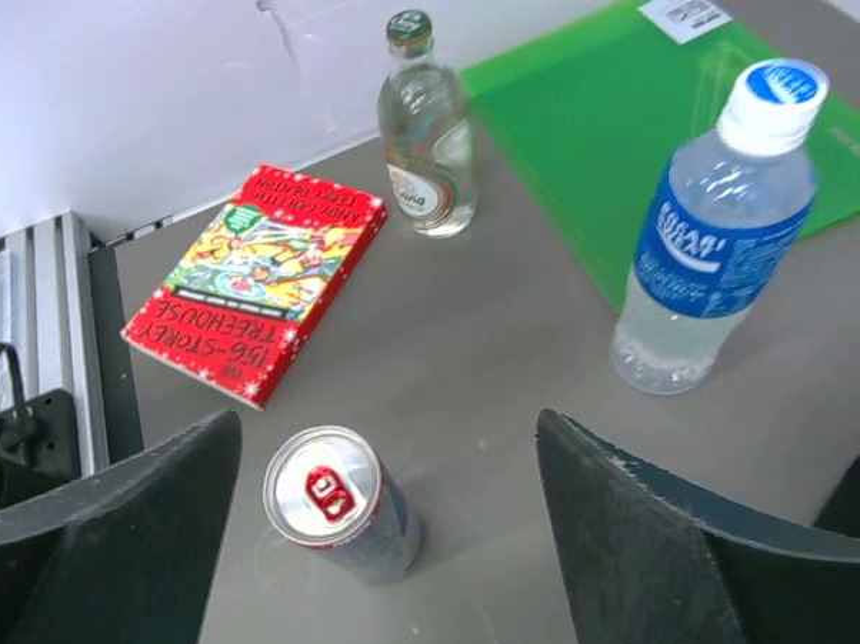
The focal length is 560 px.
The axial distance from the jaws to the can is 21 mm.
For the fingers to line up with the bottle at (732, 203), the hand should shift 139 mm to the right.
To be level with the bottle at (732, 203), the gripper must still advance 111 mm.
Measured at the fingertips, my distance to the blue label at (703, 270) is 184 mm.
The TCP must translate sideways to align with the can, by 25 mm to the left.
